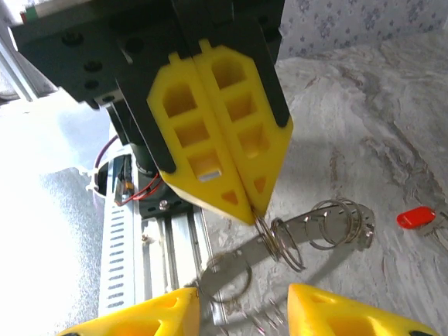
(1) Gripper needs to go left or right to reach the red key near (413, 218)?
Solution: right
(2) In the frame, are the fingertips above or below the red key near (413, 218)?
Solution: below
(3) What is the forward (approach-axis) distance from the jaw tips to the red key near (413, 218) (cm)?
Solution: 23.9 centimeters
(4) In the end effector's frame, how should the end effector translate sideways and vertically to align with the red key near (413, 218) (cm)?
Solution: right 20.8 centimeters and down 11.7 centimeters
